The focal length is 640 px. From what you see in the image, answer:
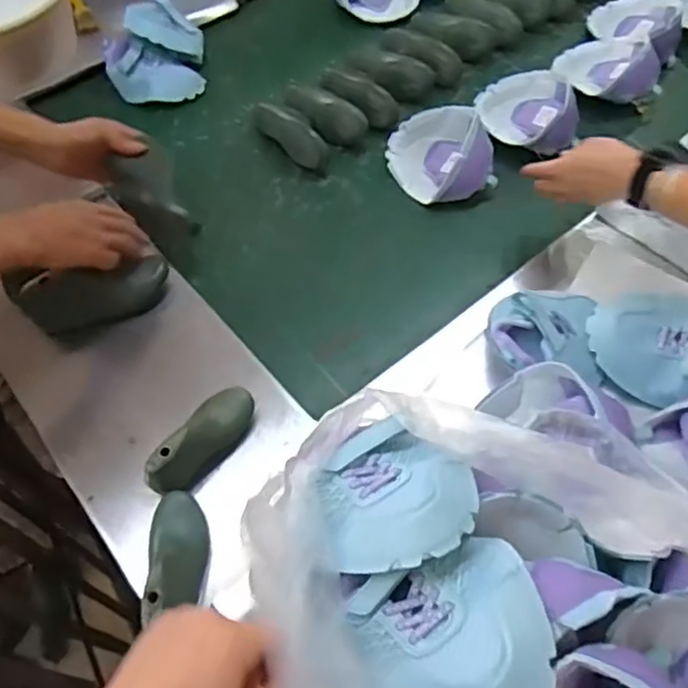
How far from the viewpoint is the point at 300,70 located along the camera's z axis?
110.8cm

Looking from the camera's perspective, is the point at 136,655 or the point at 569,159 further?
the point at 569,159

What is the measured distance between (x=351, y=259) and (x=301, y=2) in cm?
61.1

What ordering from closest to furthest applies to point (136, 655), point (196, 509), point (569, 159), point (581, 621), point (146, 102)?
1. point (136, 655)
2. point (581, 621)
3. point (196, 509)
4. point (569, 159)
5. point (146, 102)

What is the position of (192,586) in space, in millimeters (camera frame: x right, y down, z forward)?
(-145, 231, 607)

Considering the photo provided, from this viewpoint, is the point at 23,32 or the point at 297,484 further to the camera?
the point at 23,32

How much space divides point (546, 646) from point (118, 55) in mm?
1037

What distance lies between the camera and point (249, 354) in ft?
2.46

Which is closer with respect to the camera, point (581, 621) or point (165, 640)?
point (165, 640)

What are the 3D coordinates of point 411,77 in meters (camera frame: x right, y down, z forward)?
(0.109, -0.431, 1.028)

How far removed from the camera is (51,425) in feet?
2.80

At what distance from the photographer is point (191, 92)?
1.05 meters

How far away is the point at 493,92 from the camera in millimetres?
1020

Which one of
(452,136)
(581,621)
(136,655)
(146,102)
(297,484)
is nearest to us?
(136,655)

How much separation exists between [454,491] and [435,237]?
21.69 inches

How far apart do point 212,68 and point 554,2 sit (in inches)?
24.48

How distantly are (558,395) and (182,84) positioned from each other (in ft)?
2.58

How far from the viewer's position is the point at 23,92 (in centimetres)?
101.4

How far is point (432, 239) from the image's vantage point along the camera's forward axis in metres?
0.93

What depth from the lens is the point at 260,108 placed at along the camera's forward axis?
3.277 ft

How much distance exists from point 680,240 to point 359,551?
0.64 metres

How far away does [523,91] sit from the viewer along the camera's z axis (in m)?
1.01

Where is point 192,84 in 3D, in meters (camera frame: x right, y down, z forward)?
(-0.253, -0.431, 1.058)
